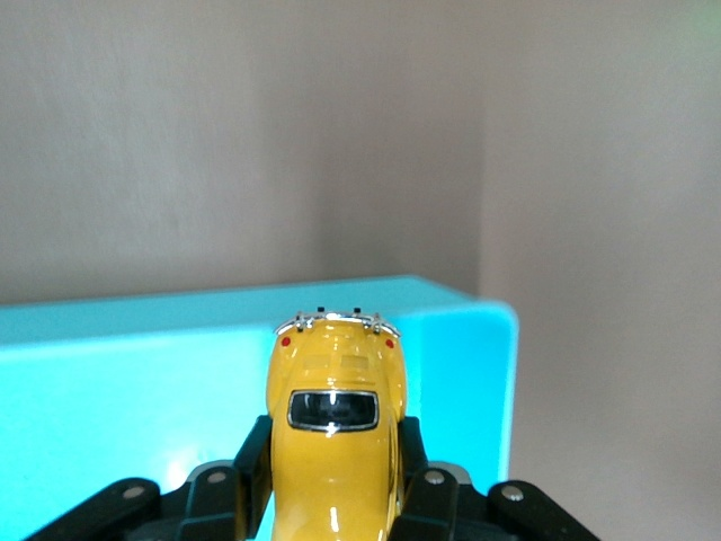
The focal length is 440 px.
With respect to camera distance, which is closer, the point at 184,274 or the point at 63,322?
the point at 63,322

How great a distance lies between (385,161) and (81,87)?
0.163 metres

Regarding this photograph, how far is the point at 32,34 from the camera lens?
0.209 m

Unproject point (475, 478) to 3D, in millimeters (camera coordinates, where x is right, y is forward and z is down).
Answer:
(60, 232, 108)

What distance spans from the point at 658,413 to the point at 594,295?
127 millimetres

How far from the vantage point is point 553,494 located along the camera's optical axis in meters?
0.343

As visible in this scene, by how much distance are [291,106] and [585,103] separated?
0.619 ft

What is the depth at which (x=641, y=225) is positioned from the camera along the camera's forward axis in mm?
310

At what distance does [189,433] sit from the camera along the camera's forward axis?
0.860 ft

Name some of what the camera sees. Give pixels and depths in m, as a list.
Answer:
- small glossy yellow beetle car (335, 435): 0.124 m

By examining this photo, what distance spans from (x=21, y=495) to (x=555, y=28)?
0.419m

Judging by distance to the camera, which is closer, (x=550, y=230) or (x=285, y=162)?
(x=285, y=162)

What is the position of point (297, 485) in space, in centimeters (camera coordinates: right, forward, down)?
(-1.9, 12.3, 5.9)

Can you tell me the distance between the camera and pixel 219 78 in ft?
0.757

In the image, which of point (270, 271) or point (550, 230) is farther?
point (550, 230)

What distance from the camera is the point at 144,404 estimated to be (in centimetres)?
25.3

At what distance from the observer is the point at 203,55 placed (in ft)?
0.744

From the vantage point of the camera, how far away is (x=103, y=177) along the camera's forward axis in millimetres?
228
